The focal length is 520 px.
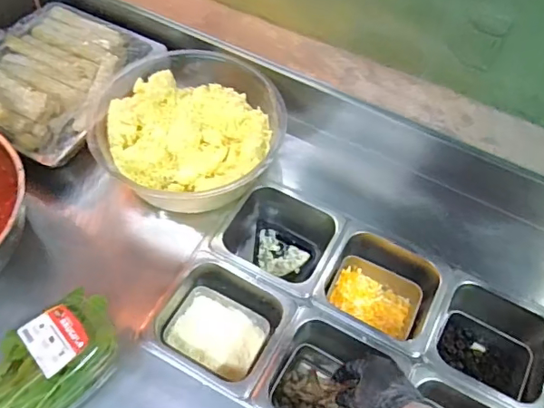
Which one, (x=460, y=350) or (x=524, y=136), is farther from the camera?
(x=524, y=136)

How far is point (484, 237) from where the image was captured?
834 millimetres

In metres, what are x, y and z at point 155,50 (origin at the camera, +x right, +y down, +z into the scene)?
(-0.214, -0.282, 0.945)

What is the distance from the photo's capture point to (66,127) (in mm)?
883

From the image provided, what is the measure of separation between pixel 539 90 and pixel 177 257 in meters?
1.64

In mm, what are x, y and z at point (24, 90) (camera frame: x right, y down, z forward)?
(-407, -188, 850)

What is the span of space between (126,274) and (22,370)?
193mm

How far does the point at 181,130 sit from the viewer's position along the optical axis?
32.84 inches

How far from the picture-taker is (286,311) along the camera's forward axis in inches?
29.23

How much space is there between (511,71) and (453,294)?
142.8 cm

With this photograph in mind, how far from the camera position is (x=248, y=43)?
224.5 cm

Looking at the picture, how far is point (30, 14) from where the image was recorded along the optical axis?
0.96 metres

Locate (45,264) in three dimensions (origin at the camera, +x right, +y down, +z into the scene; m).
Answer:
(-0.332, 0.088, 0.757)

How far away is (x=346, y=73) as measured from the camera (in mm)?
2223

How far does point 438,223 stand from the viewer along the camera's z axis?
2.802 ft

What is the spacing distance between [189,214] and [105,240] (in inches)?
5.25

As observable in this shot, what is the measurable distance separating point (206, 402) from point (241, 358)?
98mm

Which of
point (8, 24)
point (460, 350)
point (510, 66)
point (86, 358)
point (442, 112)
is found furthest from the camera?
point (442, 112)

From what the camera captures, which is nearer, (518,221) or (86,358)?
(86,358)

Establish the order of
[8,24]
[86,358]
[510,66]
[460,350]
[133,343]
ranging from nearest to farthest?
1. [86,358]
2. [133,343]
3. [460,350]
4. [8,24]
5. [510,66]

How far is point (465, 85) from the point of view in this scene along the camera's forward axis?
203.6cm

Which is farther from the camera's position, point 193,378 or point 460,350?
point 460,350

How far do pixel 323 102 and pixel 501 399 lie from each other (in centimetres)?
59.9
